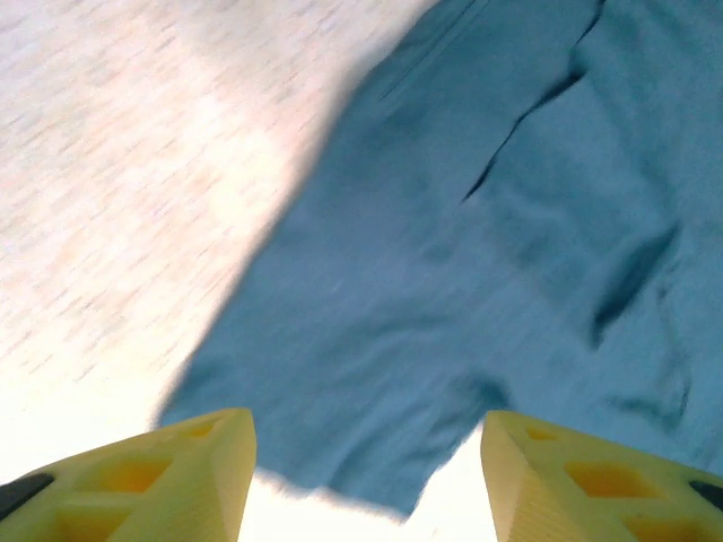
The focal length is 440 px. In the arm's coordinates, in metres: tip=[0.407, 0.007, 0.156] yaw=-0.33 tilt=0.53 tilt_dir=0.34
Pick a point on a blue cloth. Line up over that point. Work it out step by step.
Blue cloth: at (498, 239)
Going straight down, the gripper lands at: (249, 298)
Gap right in the image ~ 0.155 m
Gap up in the image ~ 0.026 m
Image right, in the arm's axes = (cos(yaw), sin(yaw)) = (cos(-0.33), sin(-0.33)) = (0.946, -0.324)
Image up, in the arm's axes = (-sin(yaw), cos(yaw)) = (0.324, 0.946)
Move = gap right * image right + gap up * image up = 0.155 * (0.946, -0.324) + 0.026 * (0.324, 0.946) = (0.155, -0.026) m
Goal = tip + move = (0.407, 0.007) + (0.155, -0.026) = (0.562, -0.019) m
Length of the move = sqrt(0.155**2 + (-0.026)**2) = 0.157 m
Lined up already (within 0.02 m)? 0.157 >= 0.02, so no
